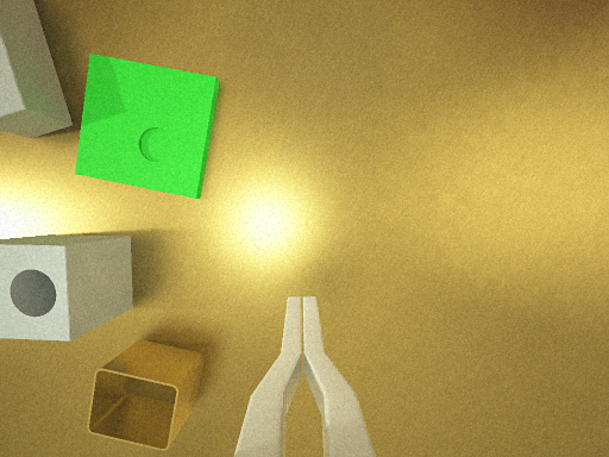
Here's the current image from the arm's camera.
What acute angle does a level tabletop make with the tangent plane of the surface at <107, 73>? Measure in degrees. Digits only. 0
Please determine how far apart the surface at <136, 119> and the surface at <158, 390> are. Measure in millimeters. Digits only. 261
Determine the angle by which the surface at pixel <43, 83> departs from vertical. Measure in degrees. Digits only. 0
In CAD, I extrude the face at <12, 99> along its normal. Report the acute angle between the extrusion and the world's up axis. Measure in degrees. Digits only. 0
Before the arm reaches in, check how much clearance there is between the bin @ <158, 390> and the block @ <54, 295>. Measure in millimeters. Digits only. 33
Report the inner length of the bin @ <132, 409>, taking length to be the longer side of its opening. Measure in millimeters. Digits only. 68
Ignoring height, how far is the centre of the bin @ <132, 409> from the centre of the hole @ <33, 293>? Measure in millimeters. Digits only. 117
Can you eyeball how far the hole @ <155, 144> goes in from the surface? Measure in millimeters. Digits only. 3
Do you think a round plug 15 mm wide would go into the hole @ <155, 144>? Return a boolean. True
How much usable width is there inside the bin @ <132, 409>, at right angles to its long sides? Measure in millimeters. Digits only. 55
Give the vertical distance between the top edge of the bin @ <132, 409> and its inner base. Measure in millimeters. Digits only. 45
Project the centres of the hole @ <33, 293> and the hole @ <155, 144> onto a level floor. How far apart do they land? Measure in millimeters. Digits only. 134
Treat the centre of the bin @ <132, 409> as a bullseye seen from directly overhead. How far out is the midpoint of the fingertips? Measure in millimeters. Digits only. 182
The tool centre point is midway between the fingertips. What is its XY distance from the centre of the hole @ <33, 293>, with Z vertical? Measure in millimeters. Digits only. 199
